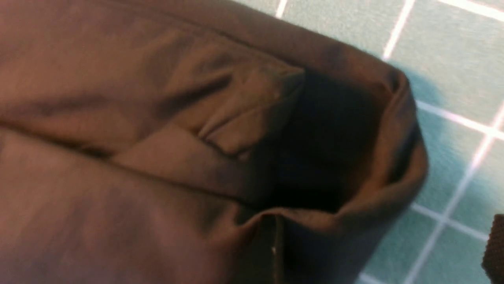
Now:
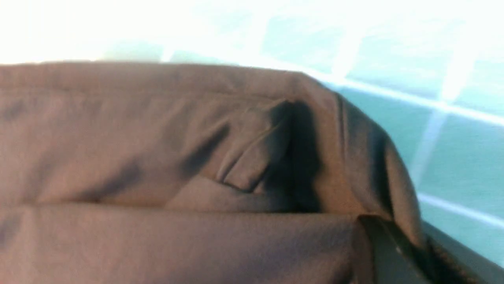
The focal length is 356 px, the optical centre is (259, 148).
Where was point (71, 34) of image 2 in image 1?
out of view
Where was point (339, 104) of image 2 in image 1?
moved
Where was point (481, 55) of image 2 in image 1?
out of view
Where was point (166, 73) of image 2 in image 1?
out of view
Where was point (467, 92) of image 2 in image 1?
out of view
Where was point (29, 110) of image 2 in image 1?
out of view
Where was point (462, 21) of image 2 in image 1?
out of view
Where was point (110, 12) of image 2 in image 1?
out of view
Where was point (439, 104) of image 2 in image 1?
out of view
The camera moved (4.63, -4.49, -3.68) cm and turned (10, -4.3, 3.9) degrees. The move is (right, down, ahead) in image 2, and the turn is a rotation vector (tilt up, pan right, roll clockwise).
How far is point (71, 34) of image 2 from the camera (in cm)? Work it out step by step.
In image 1: out of view, so can't triangulate
Depth by eye ≈ 22.3 cm
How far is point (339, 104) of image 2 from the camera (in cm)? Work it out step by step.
In image 1: it moved, so can't triangulate
Depth by eye ≈ 14.8 cm
